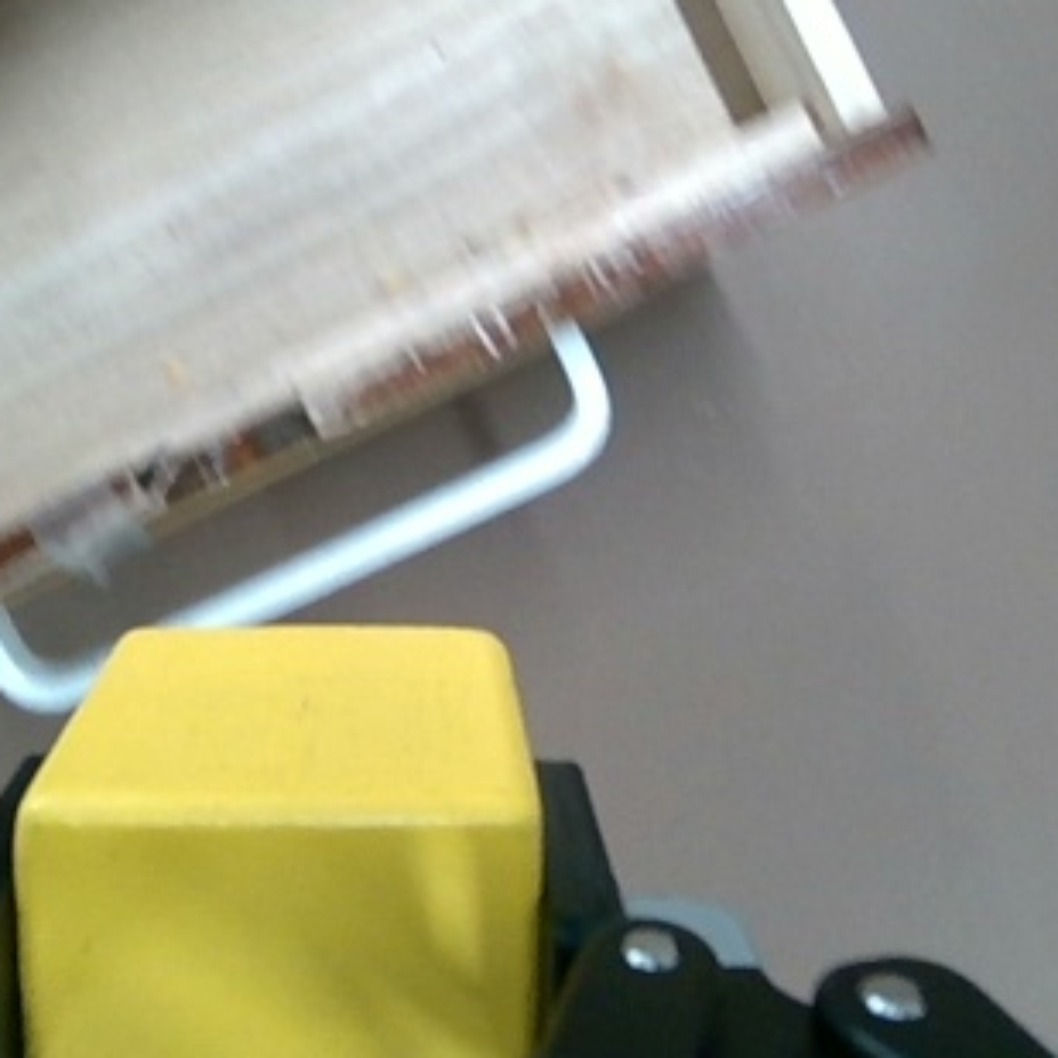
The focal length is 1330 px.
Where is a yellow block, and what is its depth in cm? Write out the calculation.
Location: (275, 833)
Edges: (22, 897), (539, 897)
Size in the image = 539 - 22 = 517 px
Real size ≈ 4.6 cm
Depth = focal length * real size / size in the image = 1330 * 4.6 / 517 = 11.8 cm
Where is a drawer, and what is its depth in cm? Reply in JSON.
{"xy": [405, 56], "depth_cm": 34.4}
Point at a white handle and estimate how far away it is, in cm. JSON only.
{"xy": [39, 686], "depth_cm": 32.1}
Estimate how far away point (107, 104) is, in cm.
34.8
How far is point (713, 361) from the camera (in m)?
0.463
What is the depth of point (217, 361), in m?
0.348
